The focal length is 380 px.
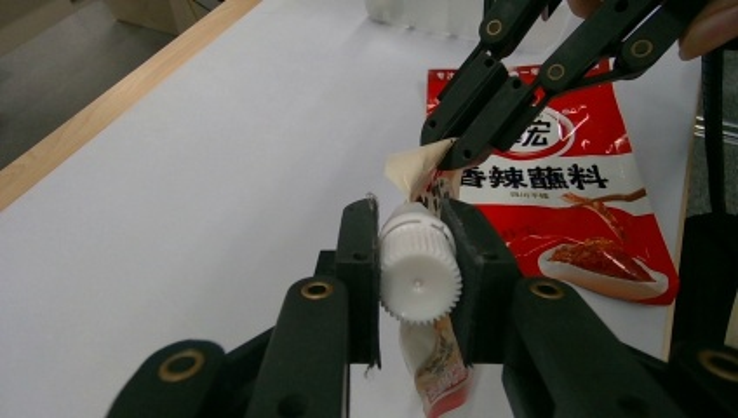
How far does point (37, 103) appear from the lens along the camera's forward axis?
1439 mm

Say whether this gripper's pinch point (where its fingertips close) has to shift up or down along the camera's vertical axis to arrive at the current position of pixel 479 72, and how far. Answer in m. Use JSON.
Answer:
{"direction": "up", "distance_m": 0.054}

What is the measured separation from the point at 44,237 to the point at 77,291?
0.235 ft

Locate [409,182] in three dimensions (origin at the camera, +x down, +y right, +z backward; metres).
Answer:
(-0.007, 0.011, -0.104)

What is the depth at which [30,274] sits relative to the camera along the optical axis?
0.292 meters

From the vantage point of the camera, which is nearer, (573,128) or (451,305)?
(451,305)

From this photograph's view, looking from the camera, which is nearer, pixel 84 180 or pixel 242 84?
pixel 84 180

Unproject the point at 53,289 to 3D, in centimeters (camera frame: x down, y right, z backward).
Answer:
(6.1, -23.8, -28.2)

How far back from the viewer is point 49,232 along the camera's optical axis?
31.3 cm

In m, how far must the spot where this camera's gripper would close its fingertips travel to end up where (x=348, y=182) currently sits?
0.201

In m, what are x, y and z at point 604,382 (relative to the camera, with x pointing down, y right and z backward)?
(0.024, 0.032, -0.051)

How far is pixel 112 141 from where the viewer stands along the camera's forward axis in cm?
36.8

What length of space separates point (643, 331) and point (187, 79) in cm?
46.4

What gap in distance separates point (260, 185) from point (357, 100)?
0.127 meters

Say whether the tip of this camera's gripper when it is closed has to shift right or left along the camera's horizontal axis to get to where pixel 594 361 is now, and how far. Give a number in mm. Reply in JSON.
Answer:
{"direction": "right", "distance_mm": 23}

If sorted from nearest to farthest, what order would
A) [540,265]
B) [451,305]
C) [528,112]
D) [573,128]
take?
1. [451,305]
2. [528,112]
3. [540,265]
4. [573,128]

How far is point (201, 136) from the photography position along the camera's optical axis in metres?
0.359

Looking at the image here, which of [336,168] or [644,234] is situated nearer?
[644,234]

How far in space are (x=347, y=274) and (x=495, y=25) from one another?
109 millimetres

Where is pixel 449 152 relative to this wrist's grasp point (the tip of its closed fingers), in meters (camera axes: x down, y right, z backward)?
(-0.028, 0.019, -0.021)

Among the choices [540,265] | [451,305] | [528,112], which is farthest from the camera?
[540,265]

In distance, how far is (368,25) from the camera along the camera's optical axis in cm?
43.9

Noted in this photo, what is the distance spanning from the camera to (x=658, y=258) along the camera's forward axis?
230 mm

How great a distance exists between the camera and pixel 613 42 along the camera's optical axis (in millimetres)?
111

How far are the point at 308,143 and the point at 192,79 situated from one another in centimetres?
17.9

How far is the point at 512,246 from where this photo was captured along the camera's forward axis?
0.238 meters

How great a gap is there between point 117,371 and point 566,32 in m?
0.487
